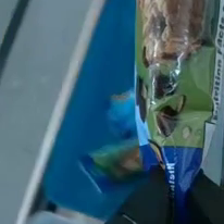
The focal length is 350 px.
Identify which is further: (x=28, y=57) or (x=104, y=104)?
(x=28, y=57)

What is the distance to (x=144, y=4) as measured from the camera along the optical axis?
0.339 ft

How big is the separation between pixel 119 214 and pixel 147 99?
0.122 feet

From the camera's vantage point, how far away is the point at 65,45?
61.45 inches

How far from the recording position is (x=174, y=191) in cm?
8.7

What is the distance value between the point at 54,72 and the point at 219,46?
4.868 ft

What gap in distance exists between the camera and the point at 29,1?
1.748m

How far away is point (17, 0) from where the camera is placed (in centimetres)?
178.9

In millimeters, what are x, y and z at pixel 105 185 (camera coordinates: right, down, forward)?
(-5, 67, 320)

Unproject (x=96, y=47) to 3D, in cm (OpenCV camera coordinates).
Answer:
(-1.3, -5.5, 30.4)

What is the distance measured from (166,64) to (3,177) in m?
1.519

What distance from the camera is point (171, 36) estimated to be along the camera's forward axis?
0.323ft

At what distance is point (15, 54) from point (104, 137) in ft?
4.767

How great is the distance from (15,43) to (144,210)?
5.688ft

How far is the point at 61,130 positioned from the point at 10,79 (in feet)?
4.714

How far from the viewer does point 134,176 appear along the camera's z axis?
1.017 feet

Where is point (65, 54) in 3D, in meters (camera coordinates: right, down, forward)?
(-0.195, -0.245, 1.545)

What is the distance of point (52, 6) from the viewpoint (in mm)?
1668

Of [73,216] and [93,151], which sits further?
[93,151]

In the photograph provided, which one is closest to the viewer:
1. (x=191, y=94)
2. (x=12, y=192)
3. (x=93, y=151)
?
(x=191, y=94)

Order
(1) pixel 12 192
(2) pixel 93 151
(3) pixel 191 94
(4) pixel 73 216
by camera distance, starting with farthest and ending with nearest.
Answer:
(1) pixel 12 192
(2) pixel 93 151
(4) pixel 73 216
(3) pixel 191 94

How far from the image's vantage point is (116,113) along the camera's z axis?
322mm

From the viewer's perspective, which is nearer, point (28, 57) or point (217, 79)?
point (217, 79)
